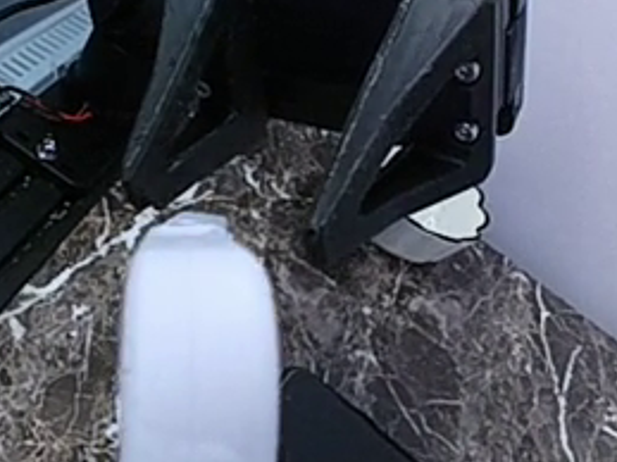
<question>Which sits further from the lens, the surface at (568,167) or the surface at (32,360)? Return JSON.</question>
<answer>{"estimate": "surface at (568,167)"}</answer>
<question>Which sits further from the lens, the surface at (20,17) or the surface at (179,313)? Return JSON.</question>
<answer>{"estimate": "surface at (20,17)"}</answer>
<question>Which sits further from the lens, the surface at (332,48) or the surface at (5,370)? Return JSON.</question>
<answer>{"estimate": "surface at (5,370)"}</answer>
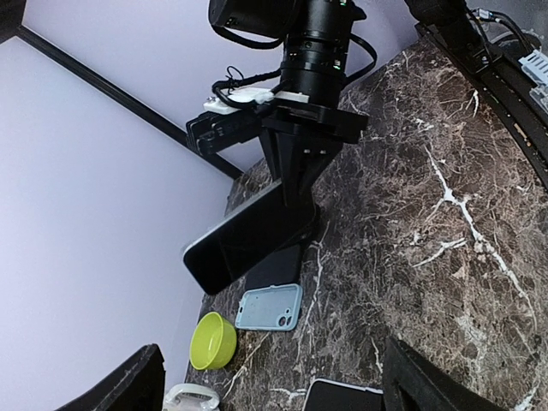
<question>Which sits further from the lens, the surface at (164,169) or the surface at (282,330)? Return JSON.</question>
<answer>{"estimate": "surface at (164,169)"}</answer>
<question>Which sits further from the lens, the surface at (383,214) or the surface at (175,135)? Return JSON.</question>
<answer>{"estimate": "surface at (175,135)"}</answer>
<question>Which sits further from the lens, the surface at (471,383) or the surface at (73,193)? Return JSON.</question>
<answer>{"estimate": "surface at (73,193)"}</answer>
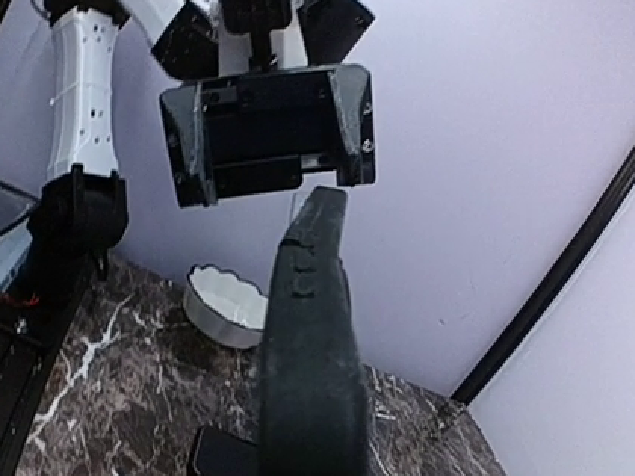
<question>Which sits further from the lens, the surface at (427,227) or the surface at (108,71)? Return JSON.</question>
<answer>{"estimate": "surface at (427,227)"}</answer>
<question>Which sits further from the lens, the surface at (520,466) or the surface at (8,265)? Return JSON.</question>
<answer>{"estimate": "surface at (520,466)"}</answer>
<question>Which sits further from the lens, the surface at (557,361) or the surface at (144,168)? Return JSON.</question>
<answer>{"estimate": "surface at (557,361)"}</answer>
